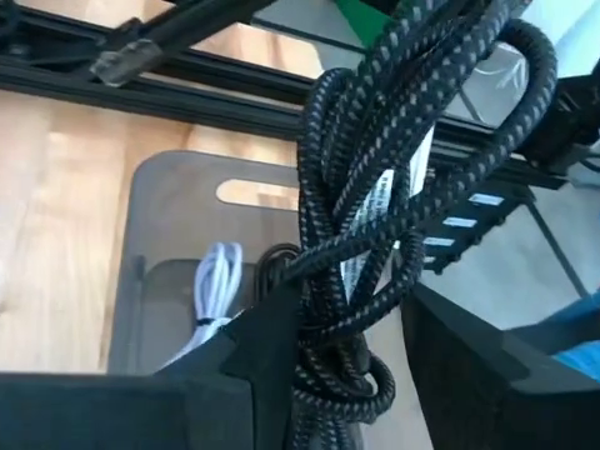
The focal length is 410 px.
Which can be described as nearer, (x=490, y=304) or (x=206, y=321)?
(x=206, y=321)

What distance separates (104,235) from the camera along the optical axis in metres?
0.247

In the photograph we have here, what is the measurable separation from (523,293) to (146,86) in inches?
58.84

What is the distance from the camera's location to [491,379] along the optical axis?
6.0cm

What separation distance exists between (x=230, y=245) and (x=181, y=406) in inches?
8.03

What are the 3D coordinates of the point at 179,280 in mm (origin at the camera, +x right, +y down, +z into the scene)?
(-72, 33, 244)

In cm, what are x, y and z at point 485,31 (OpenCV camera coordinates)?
(3.7, -3.9, 7.9)

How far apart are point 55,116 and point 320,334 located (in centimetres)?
27.6

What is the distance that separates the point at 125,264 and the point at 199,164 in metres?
0.084

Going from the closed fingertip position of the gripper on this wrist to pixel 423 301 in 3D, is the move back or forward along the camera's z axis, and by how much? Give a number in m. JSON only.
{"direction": "back", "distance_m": 0.021}

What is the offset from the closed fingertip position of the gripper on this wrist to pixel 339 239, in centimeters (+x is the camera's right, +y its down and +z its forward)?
(-0.5, -1.7, -1.5)

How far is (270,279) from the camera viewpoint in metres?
0.227

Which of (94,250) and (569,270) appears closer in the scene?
(94,250)

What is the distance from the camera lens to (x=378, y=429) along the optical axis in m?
0.231

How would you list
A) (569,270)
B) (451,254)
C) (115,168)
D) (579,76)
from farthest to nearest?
1. (569,270)
2. (451,254)
3. (579,76)
4. (115,168)

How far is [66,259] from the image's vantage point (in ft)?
0.757

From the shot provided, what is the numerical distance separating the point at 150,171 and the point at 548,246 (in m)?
1.855

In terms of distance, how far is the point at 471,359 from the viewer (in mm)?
66

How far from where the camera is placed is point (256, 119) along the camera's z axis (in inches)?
13.31

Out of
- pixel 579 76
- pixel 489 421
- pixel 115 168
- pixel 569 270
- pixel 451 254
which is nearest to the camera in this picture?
pixel 489 421

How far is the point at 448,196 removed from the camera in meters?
0.083

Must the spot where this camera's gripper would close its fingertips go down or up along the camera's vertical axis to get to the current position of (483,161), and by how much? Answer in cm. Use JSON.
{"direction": "up", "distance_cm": 3.3}

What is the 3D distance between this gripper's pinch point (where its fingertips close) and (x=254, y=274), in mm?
134

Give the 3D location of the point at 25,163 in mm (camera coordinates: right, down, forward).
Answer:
(-171, -39, 257)

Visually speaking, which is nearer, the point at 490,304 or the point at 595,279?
the point at 490,304

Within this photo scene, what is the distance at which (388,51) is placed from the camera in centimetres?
8.8

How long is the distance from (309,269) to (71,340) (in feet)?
0.550
